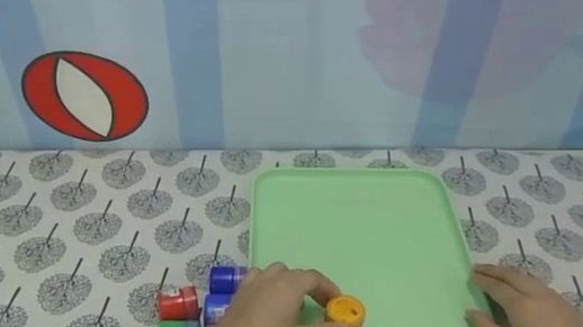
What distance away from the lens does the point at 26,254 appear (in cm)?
57.5

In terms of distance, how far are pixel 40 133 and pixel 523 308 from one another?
562 mm

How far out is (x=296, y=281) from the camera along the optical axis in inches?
18.48

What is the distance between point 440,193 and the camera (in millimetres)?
659

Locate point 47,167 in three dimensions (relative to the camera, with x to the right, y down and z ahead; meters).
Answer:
(-0.284, 0.005, 0.666)

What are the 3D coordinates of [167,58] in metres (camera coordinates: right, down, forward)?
(-0.134, -0.125, 0.618)

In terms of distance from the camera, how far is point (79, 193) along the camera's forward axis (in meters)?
0.644

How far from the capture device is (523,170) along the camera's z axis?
0.707 metres

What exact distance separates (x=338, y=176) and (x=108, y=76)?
287mm

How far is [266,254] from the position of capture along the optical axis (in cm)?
58.0

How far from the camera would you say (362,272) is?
56.7 cm

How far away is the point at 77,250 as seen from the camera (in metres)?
0.583

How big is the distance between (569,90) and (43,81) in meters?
0.602

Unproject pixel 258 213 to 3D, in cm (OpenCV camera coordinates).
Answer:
(-3.6, 5.9, 62.1)

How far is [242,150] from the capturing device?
2.299 feet

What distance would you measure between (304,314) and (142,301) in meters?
0.151
